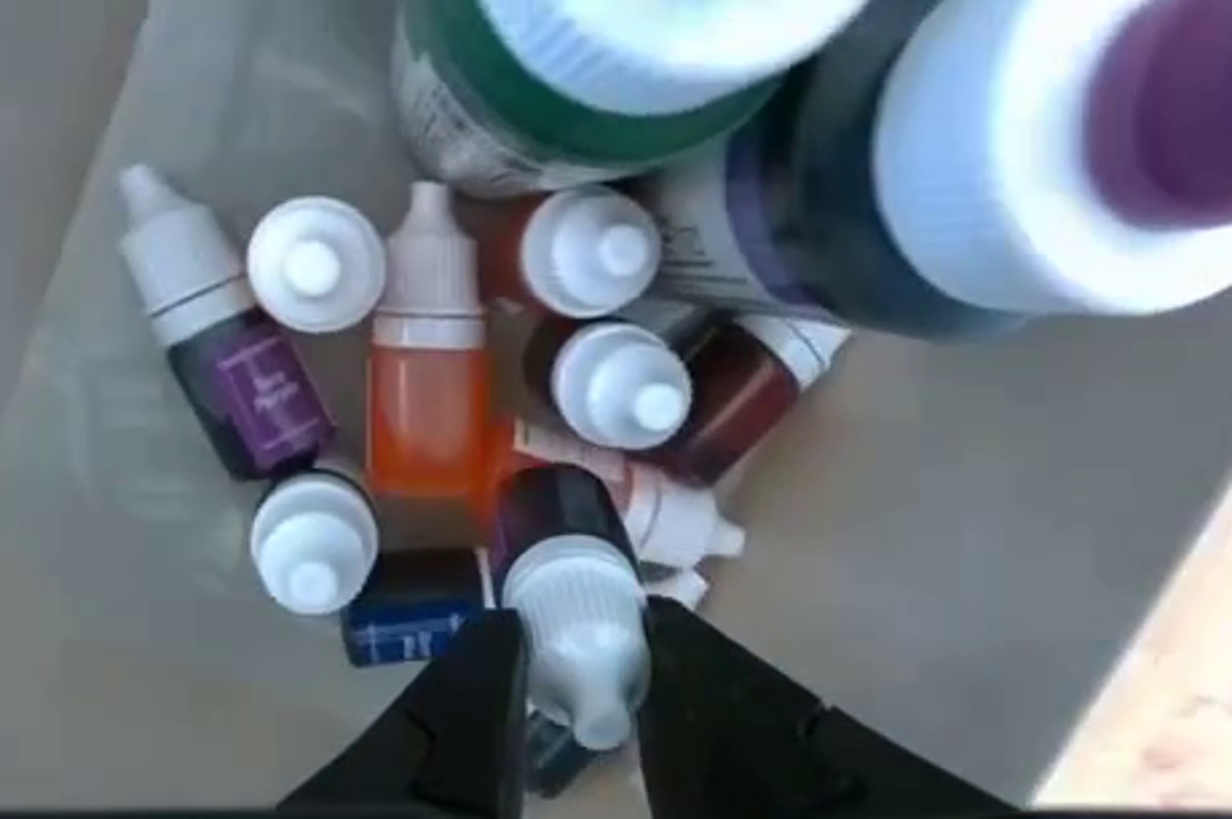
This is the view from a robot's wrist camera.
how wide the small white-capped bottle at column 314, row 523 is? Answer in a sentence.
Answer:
The true width of the small white-capped bottle at column 314, row 523 is 1.8 centimeters.
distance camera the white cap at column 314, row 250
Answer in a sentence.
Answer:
The camera is separated from the white cap at column 314, row 250 by 11.0 centimeters.
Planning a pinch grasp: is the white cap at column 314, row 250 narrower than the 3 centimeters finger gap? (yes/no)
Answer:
Yes
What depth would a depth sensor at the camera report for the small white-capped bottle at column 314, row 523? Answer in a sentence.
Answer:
Along the camera's viewing axis, the small white-capped bottle at column 314, row 523 is 12.0 centimeters out.
